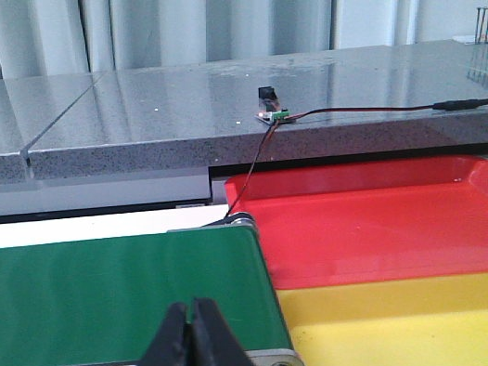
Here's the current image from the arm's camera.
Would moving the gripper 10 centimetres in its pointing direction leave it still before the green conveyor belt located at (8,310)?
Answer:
yes
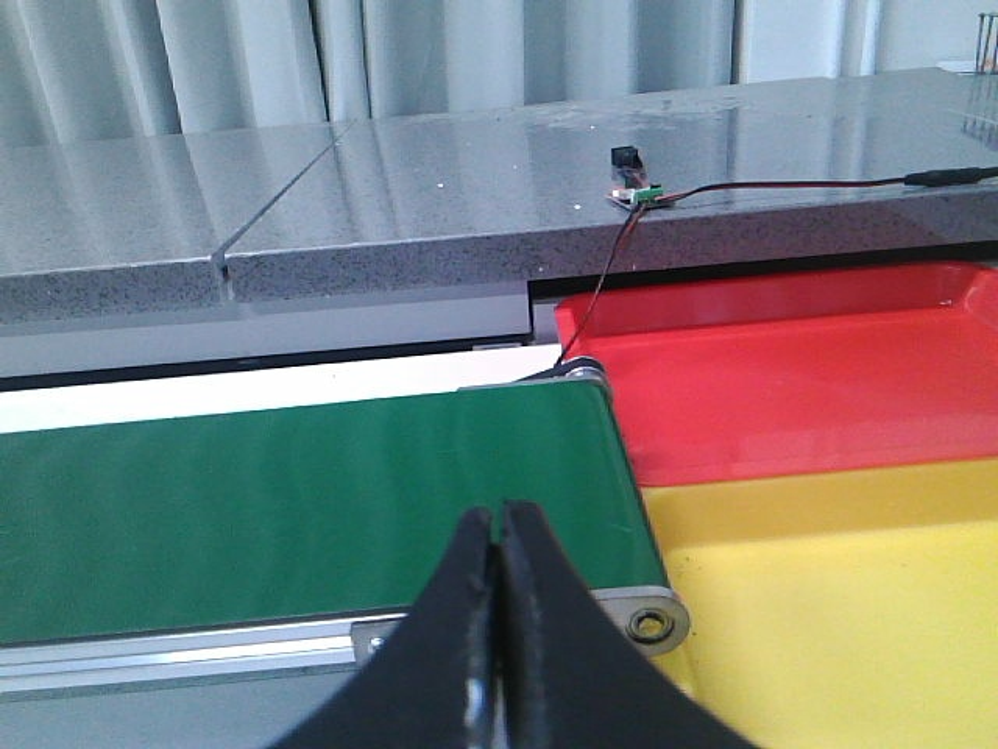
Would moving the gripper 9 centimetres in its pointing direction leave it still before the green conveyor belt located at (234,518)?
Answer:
yes
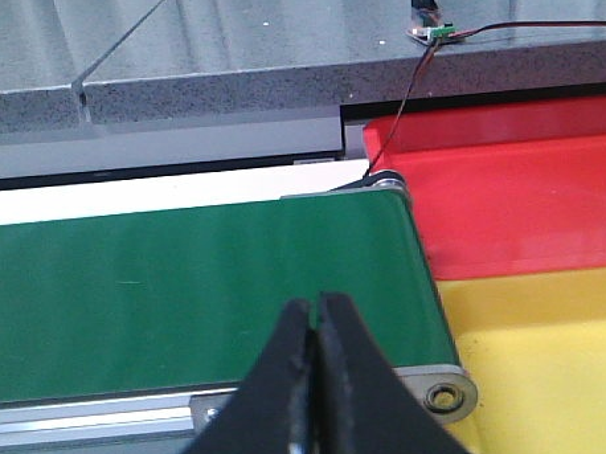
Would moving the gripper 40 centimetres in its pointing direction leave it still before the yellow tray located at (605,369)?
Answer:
no
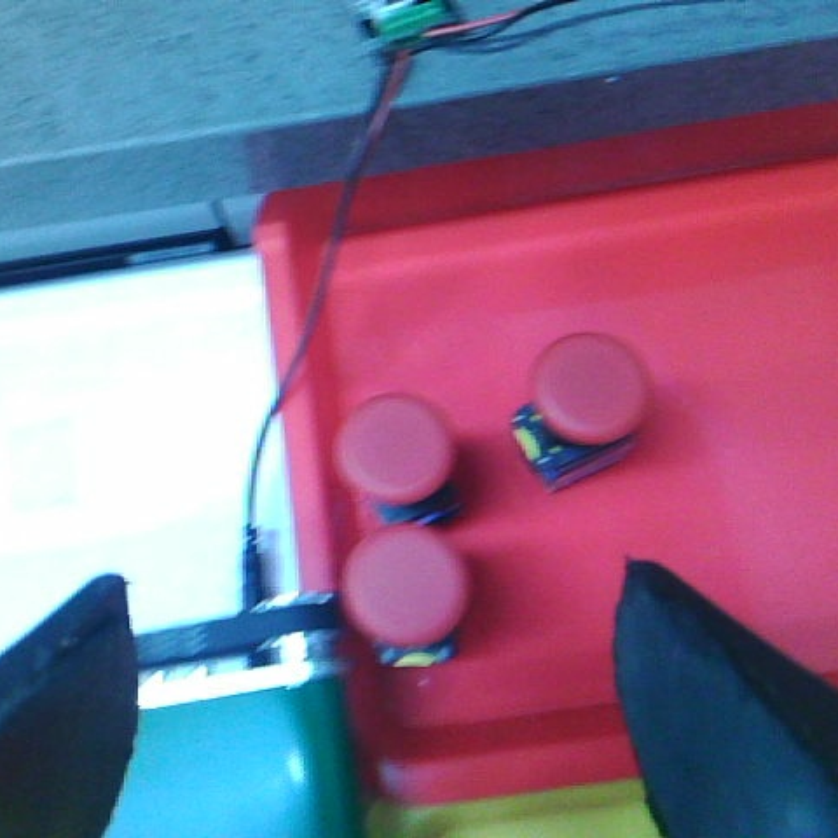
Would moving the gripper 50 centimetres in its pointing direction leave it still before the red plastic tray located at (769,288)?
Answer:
no
